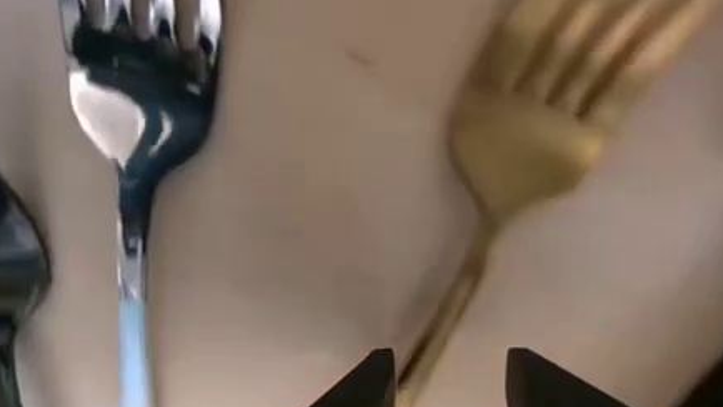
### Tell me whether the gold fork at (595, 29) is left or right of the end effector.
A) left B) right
B

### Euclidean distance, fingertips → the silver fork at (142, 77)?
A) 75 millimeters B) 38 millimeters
A

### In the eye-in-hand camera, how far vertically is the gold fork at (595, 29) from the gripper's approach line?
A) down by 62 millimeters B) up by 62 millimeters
B

